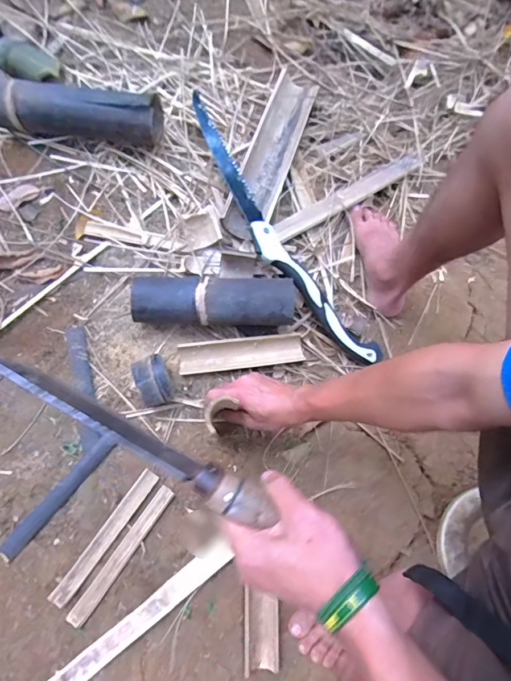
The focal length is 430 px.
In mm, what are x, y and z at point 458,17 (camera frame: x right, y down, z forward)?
(471, -749, 993)

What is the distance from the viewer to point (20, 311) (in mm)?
756

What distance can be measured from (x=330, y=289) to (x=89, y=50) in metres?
0.733

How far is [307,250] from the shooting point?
0.832 meters

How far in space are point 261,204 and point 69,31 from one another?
0.612 m

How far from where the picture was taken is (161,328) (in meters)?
0.775

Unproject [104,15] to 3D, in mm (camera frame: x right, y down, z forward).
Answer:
(-345, -745, 980)

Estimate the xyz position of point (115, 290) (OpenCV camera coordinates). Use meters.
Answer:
(-0.256, -0.091, 0.784)

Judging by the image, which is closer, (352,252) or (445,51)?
(352,252)

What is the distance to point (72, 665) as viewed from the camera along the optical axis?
1.982 ft

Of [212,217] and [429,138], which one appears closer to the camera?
[212,217]

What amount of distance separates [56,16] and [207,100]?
0.428 m

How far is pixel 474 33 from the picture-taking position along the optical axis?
99.6 centimetres

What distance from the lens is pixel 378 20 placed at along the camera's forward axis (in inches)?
38.77

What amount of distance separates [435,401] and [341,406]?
124mm

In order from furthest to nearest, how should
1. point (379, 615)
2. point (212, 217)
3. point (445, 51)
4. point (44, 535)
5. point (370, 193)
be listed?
point (445, 51)
point (370, 193)
point (212, 217)
point (44, 535)
point (379, 615)

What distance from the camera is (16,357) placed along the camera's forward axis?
2.419ft

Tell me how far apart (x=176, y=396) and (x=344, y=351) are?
0.309m

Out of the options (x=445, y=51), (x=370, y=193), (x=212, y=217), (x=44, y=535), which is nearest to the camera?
(x=44, y=535)

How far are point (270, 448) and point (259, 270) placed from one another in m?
0.328

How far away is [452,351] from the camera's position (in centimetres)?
38.9

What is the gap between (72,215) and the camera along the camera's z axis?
80.7cm
